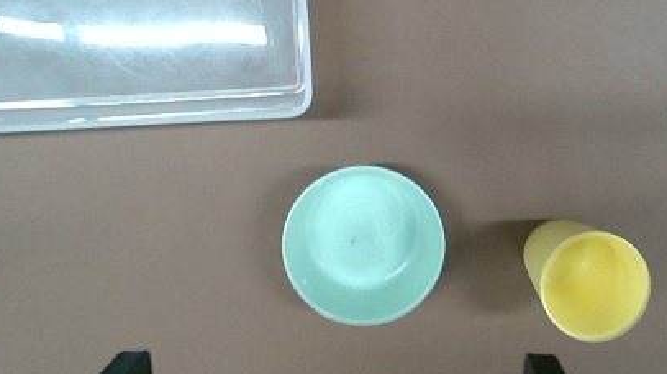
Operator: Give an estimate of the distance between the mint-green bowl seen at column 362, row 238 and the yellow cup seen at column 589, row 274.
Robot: My estimate is 0.175 meters.
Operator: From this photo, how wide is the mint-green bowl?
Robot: Around 0.122 meters across.
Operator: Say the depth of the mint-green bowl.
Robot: Maybe 0.508 meters.
